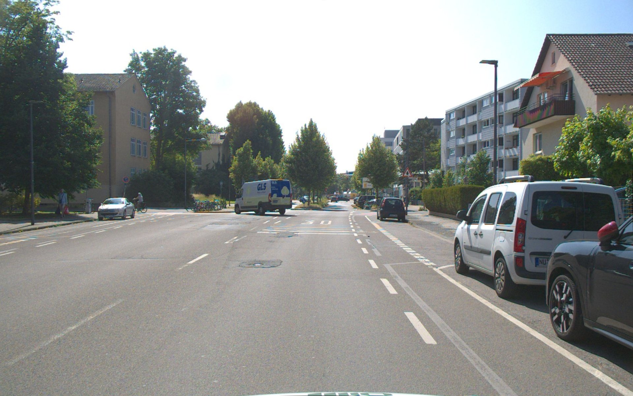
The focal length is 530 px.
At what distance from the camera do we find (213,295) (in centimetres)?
820

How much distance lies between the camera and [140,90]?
68238 millimetres

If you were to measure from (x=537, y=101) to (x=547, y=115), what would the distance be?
5.99m

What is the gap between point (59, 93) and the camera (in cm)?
3673

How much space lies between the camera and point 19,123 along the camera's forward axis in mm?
33752

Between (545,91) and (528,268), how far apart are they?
3361 cm

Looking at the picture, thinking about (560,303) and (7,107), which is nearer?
(560,303)

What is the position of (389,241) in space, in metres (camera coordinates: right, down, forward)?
(2.29, 1.50, 18.04)

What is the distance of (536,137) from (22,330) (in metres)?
39.5

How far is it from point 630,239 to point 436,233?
17996 millimetres

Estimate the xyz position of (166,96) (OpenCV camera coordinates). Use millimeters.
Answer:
(-21467, -12977, 73483)

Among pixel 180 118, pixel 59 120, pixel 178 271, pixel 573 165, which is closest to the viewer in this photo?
pixel 178 271

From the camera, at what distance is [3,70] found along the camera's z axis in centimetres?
3504

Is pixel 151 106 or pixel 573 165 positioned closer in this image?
pixel 573 165

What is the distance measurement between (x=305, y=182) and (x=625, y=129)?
47346 millimetres

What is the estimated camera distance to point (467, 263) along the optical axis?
35.5ft

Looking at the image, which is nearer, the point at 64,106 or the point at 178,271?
the point at 178,271

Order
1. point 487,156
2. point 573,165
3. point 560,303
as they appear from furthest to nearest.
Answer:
point 487,156
point 573,165
point 560,303

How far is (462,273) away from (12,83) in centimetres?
3475

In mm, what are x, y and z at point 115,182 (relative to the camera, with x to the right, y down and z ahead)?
(-23610, -1307, 60829)

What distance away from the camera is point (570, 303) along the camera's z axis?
5.81 m

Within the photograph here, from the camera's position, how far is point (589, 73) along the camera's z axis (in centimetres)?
3102

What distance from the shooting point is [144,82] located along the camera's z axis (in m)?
73.7
